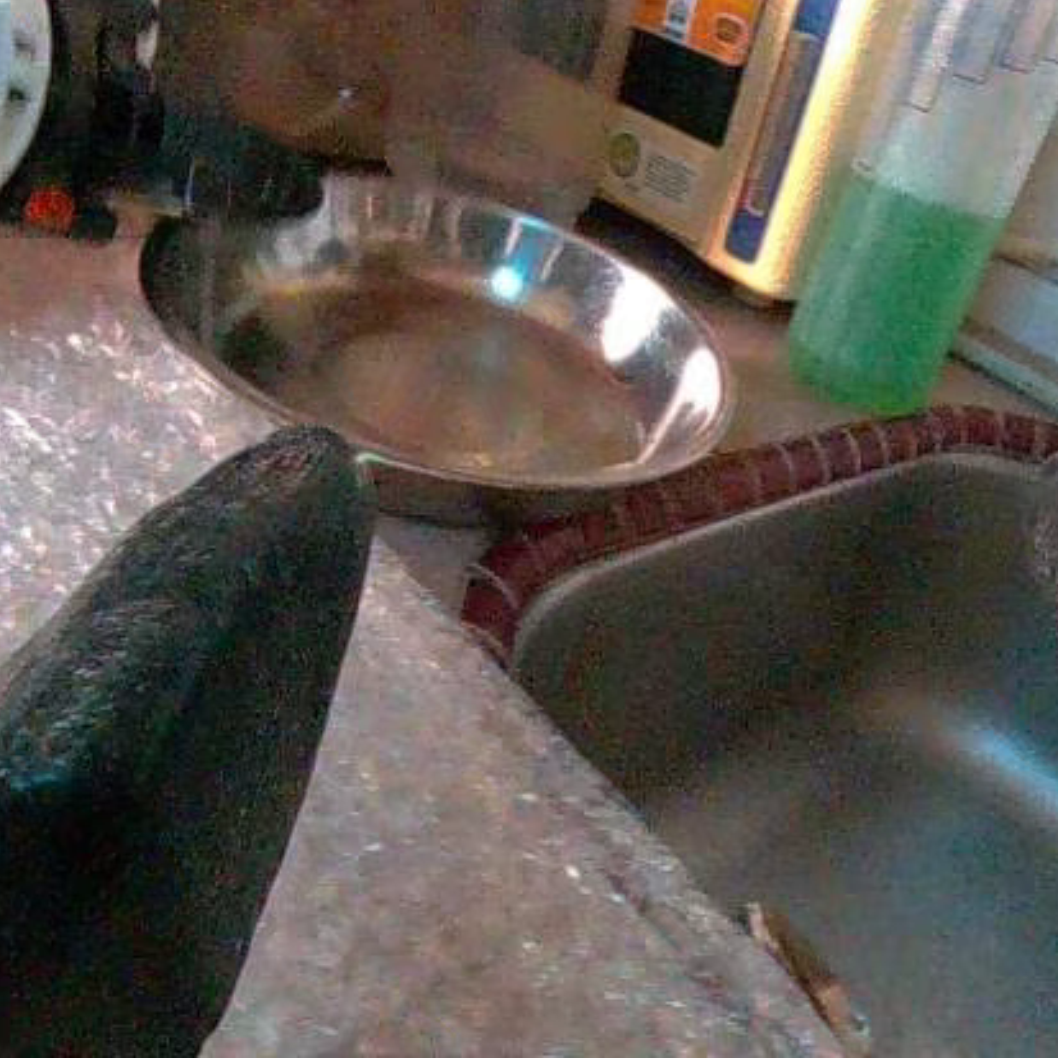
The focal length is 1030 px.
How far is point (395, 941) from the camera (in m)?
0.133
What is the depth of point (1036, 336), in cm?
51.3
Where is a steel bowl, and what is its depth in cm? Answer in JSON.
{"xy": [513, 377], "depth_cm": 32.6}
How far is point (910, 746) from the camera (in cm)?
43.5
